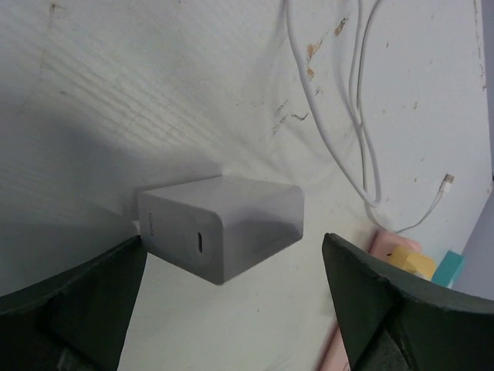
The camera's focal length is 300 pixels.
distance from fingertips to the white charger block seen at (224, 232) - 5 centimetres.
